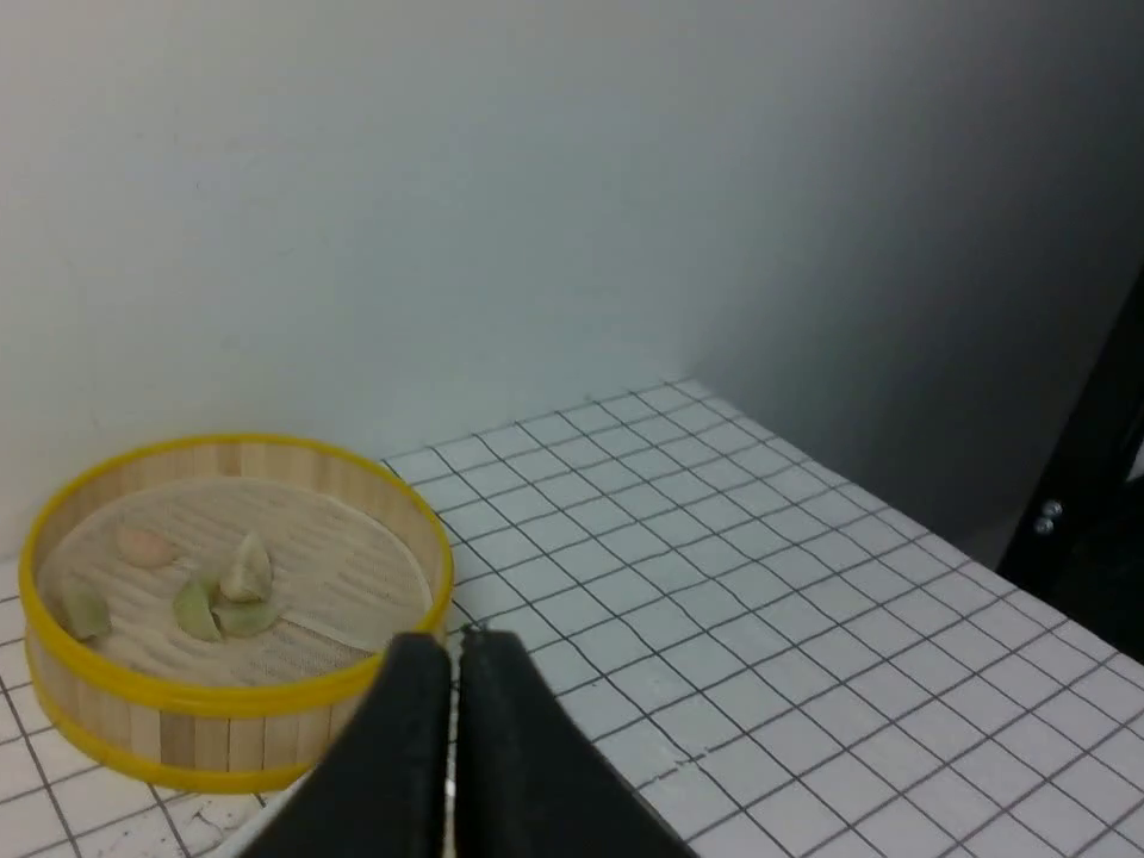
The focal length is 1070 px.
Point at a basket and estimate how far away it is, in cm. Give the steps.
Location: (203, 726)
Edges: (23, 614), (446, 614)
Apparent span = 446 - 23 = 423 px
Physical span: about 23.1 cm
Distance = focal length * physical span / apparent span = 1070 * 23.1 / 423 = 58.4 cm
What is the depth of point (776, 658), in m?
0.734
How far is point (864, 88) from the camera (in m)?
0.977
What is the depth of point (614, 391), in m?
1.004
